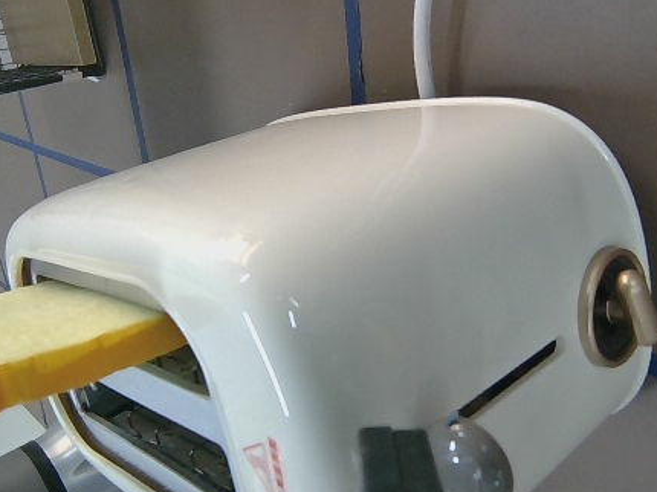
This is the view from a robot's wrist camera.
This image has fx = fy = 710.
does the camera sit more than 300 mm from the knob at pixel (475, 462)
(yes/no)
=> no
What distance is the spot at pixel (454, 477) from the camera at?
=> about 170 mm
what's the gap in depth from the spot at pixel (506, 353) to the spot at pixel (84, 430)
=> about 121 mm
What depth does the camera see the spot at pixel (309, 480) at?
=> about 176 mm
